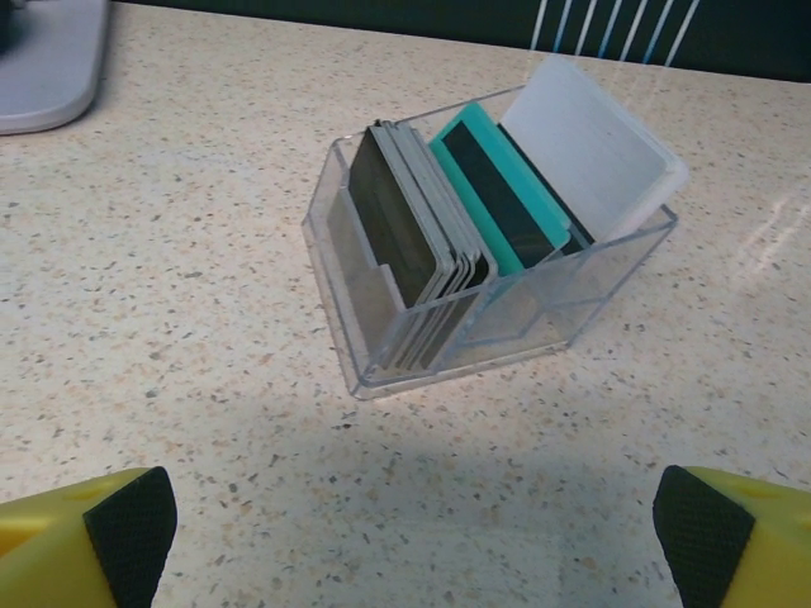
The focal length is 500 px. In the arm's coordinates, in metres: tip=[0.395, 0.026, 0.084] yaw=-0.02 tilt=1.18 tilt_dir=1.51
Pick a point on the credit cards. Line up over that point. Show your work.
Credit cards: at (501, 190)
Spot straight below the gripper: (394, 586)
Offset right in the image ≈ 0.037 m
Offset up in the image ≈ 0.125 m
Image right, in the arm's axes = (cos(yaw), sin(yaw)) = (cos(-0.02), sin(-0.02)) = (1.000, -0.020)
Image up, in the arm's axes = (-sin(yaw), cos(yaw)) = (0.020, 1.000)
Move = offset right × image right + offset up × image up = 0.037 × (1.000, -0.020) + 0.125 × (0.020, 1.000) = (0.040, 0.124) m
Goal = tip + move = (0.395, 0.026) + (0.040, 0.124) = (0.435, 0.150) m
Distance to move = √(0.040² + 0.124²) = 0.130 m
Already lined up (within 0.02 m)? 0.130 ≥ 0.02, so no
